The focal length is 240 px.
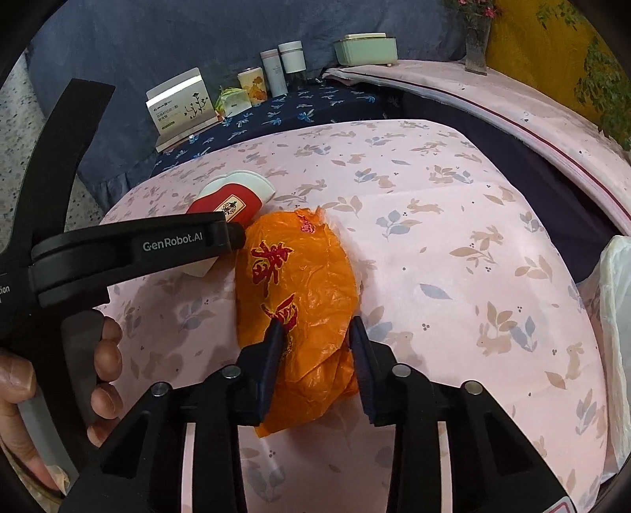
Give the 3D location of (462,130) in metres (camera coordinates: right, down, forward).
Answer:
(0.354, -0.329, 0.453)

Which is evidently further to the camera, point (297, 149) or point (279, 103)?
point (279, 103)

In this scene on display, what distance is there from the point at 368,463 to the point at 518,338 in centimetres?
10.8

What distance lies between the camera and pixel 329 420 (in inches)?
4.07

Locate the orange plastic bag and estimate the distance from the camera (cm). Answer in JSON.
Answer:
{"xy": [300, 292], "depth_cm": 11.9}

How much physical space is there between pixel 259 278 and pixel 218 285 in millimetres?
53

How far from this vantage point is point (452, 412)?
0.063 m

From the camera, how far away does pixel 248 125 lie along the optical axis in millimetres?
528

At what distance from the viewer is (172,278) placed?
187mm

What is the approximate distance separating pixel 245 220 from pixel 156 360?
0.426ft

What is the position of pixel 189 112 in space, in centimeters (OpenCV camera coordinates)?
(-42.9, -51.6, 62.4)

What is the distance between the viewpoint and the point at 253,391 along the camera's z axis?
0.071 meters

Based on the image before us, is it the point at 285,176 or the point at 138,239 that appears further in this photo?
the point at 285,176

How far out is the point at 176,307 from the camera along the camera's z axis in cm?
16.6

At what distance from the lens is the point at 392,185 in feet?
0.677

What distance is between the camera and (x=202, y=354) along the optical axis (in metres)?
0.138

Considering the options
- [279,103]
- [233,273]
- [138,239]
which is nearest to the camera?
[138,239]

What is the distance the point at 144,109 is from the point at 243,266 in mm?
847
